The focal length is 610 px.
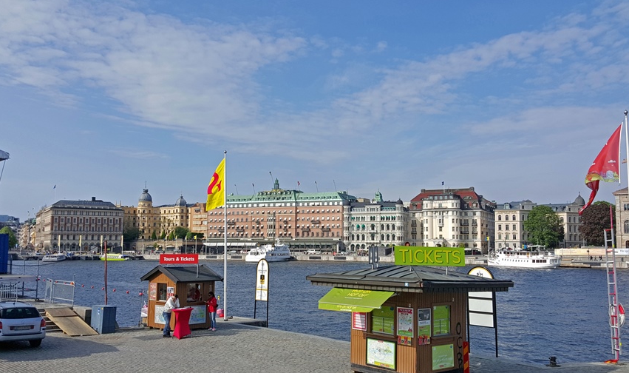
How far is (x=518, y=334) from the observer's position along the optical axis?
37201 millimetres

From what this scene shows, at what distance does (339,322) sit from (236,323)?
12.0 m

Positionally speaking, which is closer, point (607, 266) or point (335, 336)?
point (607, 266)

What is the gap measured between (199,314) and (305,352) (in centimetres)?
645

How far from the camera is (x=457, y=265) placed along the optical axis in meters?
19.0

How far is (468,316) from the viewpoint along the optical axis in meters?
18.5

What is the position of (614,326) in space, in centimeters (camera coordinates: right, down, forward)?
(1085, 507, 2231)

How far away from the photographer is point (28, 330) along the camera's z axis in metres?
19.9

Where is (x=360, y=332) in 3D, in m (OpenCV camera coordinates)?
(1.28, 4.10, 17.19)

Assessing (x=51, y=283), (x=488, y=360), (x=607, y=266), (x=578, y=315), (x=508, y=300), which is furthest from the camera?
(x=508, y=300)

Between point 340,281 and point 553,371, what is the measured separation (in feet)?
23.4

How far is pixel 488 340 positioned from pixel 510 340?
2.24 metres

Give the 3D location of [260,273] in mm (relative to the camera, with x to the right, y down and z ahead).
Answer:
(-2575, 4146, 29104)

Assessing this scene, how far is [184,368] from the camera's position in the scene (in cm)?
1755

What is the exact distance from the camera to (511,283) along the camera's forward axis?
710 inches

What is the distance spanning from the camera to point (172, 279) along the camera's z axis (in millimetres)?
24594

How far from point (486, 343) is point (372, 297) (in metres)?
18.5

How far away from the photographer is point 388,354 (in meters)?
16.4

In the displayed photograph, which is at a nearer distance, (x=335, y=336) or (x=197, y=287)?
(x=197, y=287)

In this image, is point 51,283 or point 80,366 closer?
point 80,366

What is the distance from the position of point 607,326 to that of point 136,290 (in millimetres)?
48253

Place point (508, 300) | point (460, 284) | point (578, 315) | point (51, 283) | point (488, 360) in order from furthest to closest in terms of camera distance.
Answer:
point (508, 300)
point (578, 315)
point (51, 283)
point (488, 360)
point (460, 284)

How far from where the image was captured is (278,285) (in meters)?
78.3
